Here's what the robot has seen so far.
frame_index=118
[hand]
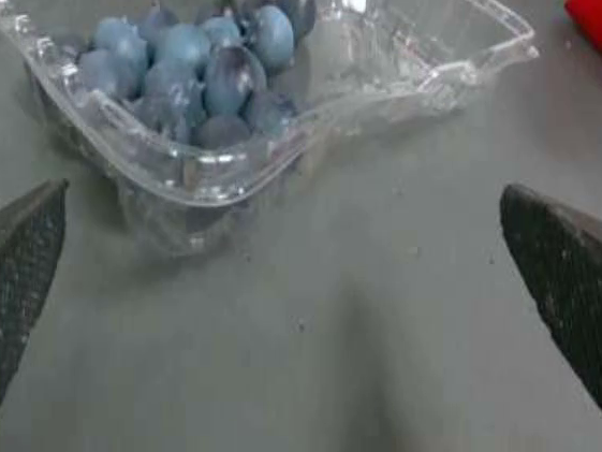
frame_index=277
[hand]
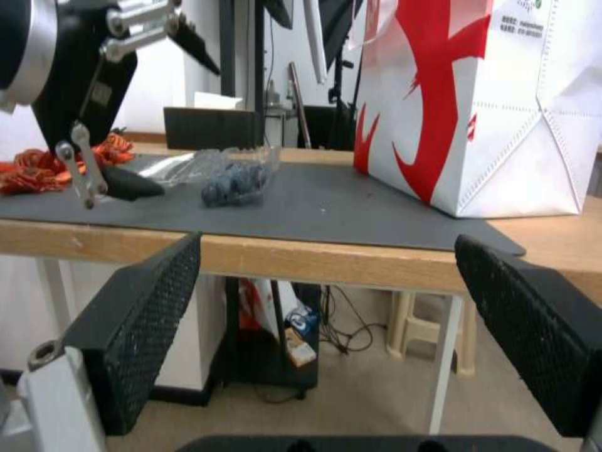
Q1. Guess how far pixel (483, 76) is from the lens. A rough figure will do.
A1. Approx. 31 centimetres.

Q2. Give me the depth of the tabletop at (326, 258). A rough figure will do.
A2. Approx. 26 centimetres.

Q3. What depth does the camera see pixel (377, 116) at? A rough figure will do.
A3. Approx. 47 centimetres.

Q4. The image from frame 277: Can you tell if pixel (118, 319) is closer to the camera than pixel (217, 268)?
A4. Yes.

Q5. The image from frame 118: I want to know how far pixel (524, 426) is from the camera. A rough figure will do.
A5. Approx. 15 centimetres.

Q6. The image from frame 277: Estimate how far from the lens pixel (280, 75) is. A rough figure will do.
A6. Approx. 273 centimetres.

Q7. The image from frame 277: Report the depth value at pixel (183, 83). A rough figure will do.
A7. Approx. 89 centimetres.

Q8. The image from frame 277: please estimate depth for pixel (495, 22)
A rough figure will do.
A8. Approx. 30 centimetres.

